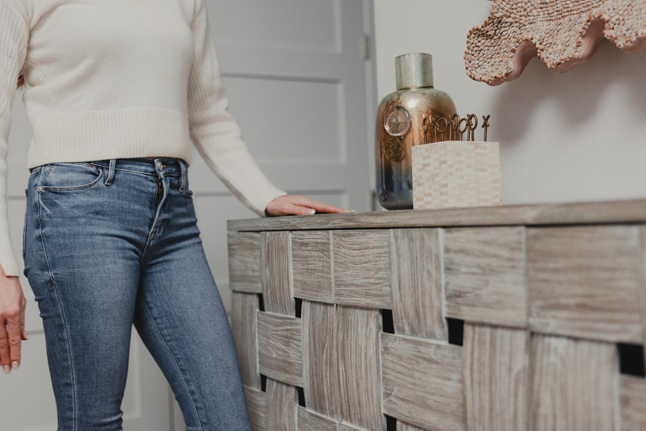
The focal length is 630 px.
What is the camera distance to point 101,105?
3.29 ft

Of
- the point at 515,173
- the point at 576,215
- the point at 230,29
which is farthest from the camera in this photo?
the point at 230,29

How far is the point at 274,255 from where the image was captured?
1.11 metres

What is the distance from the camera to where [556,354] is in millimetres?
622

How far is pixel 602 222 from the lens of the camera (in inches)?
22.9

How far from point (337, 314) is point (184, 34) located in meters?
0.54

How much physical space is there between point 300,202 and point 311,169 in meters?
0.97

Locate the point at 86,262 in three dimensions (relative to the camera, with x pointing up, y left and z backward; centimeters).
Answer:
(-7, 35, -95)

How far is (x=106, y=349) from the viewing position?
3.17 ft

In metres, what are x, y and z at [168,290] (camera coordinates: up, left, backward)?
(-0.13, 0.26, -1.07)

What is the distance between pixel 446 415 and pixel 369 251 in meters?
0.24

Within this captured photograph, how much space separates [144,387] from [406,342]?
1.20 metres

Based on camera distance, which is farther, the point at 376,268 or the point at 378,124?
the point at 378,124

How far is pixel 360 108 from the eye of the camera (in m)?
2.19

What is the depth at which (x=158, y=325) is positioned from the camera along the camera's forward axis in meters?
1.07

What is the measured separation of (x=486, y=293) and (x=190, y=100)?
0.77 metres

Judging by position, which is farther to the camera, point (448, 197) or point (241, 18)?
point (241, 18)

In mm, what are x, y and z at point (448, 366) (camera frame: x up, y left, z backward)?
(-178, -149, -746)

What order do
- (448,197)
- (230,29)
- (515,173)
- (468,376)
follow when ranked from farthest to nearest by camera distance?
1. (230,29)
2. (515,173)
3. (448,197)
4. (468,376)

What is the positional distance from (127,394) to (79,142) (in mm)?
1022

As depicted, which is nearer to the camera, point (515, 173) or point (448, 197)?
point (448, 197)

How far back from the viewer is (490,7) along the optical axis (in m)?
1.06

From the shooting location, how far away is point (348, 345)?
0.92 metres
